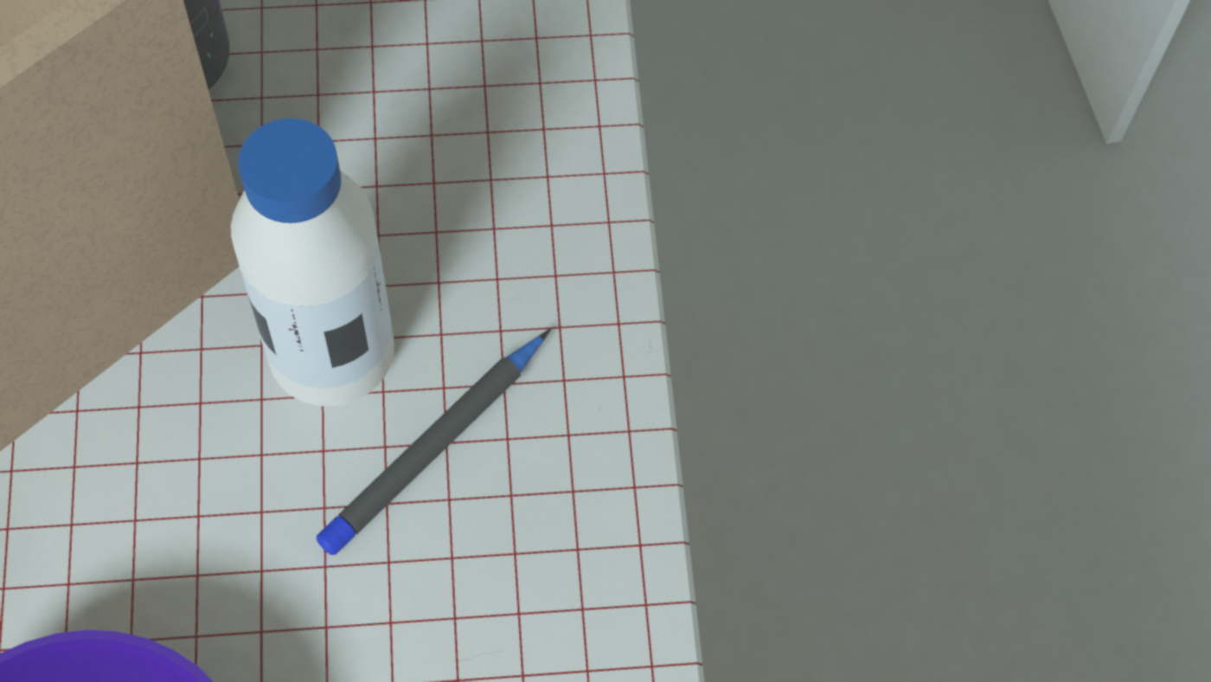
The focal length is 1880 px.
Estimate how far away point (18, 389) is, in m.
0.64
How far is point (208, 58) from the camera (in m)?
0.72
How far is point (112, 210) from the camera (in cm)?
61.3
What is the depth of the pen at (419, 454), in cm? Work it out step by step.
Real size ~ 11.5 cm
Opposite edges: (322, 548), (549, 329)
Size in pixels = sqrt((549 - 322)**2 + (548 - 329)**2) = 315 px
Distance = focal length * real size / size in pixels = 1880 * 11.5 / 315 = 68.6 cm
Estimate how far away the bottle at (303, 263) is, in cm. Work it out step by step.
Real size ~ 4.4 cm
Opposite edges: (243, 278), (378, 245)
Size in pixels = sqrt((378 - 243)**2 + (278 - 245)**2) = 139 px
Distance = focal length * real size / size in pixels = 1880 * 4.4 / 139 = 59.5 cm
